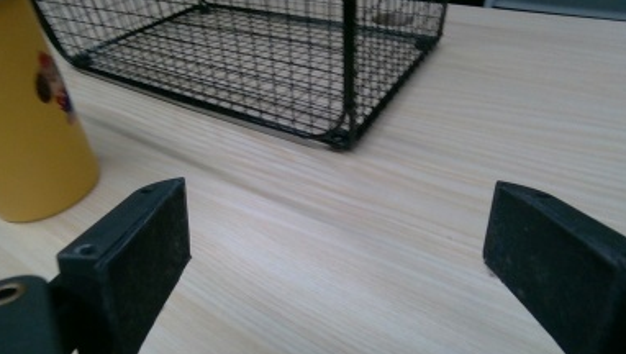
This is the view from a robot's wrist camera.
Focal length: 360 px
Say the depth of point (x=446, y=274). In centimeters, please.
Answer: 16.5 centimeters
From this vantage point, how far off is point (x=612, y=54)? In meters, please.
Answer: 0.322 meters
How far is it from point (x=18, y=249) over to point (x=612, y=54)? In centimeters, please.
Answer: 46.7 centimeters
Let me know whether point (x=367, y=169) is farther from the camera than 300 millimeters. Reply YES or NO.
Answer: NO
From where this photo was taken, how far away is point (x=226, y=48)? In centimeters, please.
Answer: 36.7 centimeters
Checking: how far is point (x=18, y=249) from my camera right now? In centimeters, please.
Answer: 18.2 centimeters
